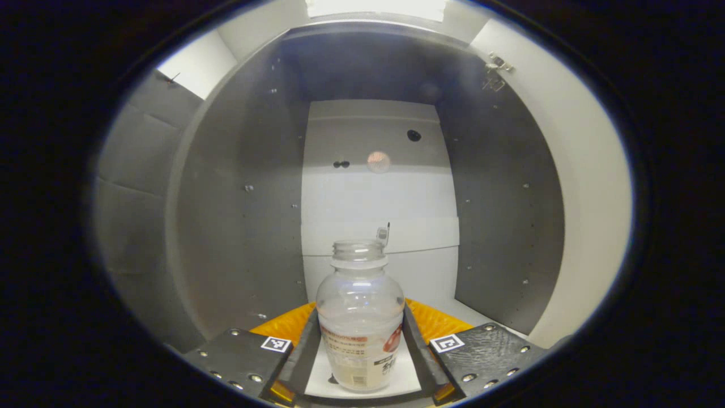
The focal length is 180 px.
**Give the depth of the bottle near <360, 317> relative to the camera.**
10.1 cm

**For the point at <276, 244> and the open cabinet near <238, 226>, which is farther from the camera?**
the point at <276, 244>

**Give the depth of the point at <430, 166> relative to the camera.**
43.1 cm

